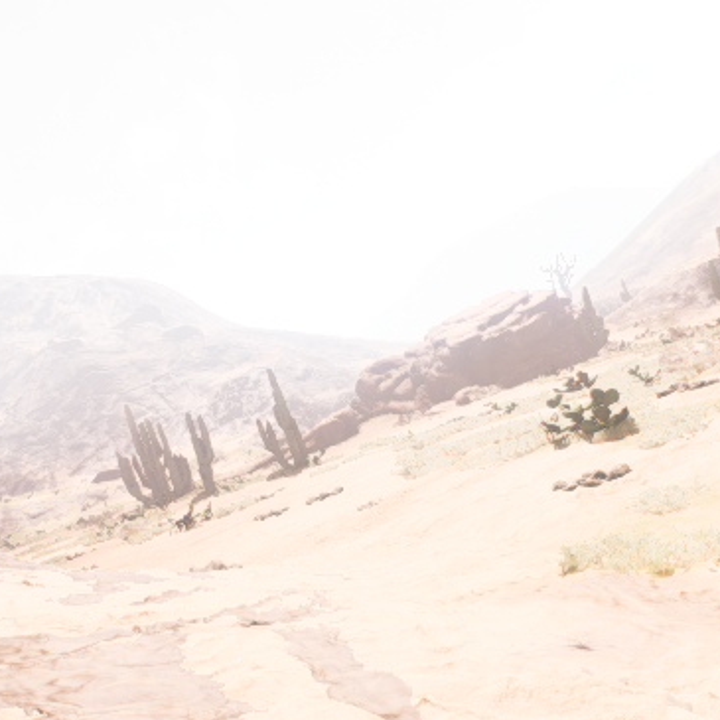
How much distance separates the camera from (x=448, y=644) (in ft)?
7.51

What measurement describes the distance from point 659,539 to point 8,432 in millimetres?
74763

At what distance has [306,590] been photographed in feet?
11.3

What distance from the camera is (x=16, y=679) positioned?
1.65 m

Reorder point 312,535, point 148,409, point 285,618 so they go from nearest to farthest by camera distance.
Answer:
point 285,618, point 312,535, point 148,409

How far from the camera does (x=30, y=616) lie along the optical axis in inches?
88.3

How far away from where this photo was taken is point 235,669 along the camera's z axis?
1858mm

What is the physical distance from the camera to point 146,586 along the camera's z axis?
3292 mm

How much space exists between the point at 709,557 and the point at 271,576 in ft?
8.75

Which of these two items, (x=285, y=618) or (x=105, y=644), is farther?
(x=285, y=618)

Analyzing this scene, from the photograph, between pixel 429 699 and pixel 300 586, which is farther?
pixel 300 586

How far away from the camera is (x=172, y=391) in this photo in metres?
69.1

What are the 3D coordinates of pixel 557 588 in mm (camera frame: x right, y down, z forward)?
(996, 1177, 3154)

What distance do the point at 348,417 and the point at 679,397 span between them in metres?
23.0

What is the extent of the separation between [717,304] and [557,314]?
10104mm

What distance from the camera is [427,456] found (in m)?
11.9

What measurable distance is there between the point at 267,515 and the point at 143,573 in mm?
6982

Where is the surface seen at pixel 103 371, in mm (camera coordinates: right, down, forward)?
(-30111, 1746, 72842)

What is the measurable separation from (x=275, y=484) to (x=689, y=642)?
57.8ft

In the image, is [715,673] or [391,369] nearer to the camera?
[715,673]

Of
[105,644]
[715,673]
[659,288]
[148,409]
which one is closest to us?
[715,673]

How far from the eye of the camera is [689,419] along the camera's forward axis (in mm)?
6978

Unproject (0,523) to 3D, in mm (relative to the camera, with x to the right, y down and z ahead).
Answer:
(-23349, 10781, 39341)
